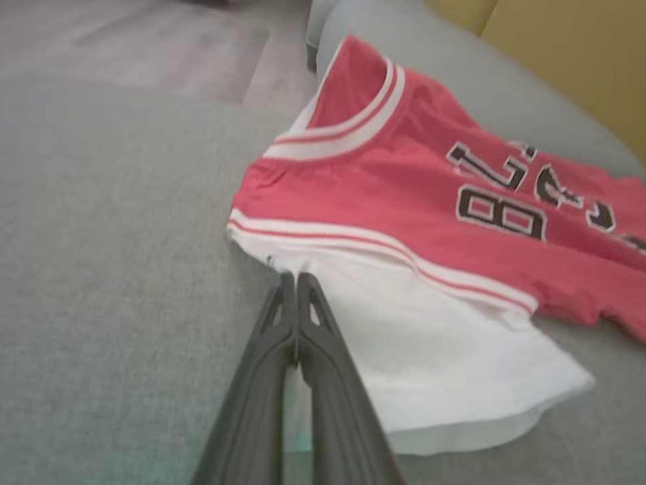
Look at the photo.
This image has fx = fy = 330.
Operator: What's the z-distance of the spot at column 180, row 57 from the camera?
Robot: About 1341 mm.
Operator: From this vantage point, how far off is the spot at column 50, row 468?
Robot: Maybe 86 mm.
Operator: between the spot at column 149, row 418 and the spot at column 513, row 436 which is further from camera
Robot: It would be the spot at column 513, row 436.
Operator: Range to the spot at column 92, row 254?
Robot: Estimated at 141 mm.
